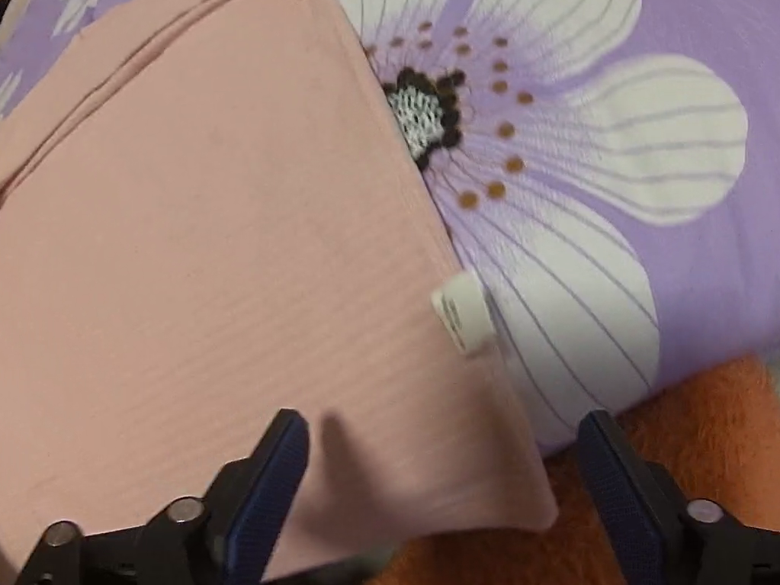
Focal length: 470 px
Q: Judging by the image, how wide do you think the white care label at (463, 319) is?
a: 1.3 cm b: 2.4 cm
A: a: 1.3 cm
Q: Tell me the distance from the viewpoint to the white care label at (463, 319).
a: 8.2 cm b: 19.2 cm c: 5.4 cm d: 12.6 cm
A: d: 12.6 cm
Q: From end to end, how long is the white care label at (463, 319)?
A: 2.1 cm.
